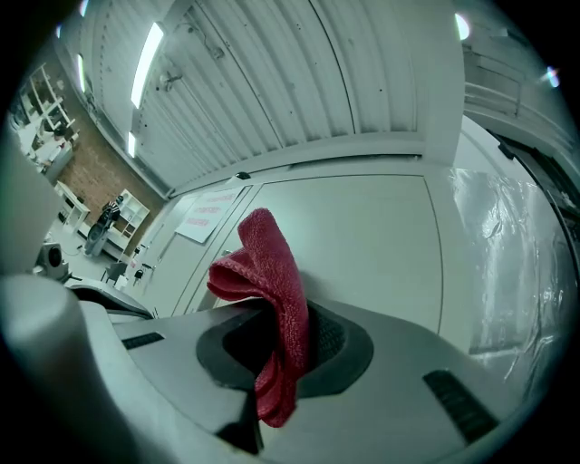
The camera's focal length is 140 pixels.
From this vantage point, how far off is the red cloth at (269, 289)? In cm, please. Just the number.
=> 7.3
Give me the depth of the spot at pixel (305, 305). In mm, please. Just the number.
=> 75
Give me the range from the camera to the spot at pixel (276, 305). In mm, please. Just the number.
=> 73
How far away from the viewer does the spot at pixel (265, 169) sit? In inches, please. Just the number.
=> 55.5
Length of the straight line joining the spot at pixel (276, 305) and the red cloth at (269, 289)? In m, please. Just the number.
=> 0.011
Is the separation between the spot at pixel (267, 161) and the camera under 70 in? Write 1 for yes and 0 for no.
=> 1
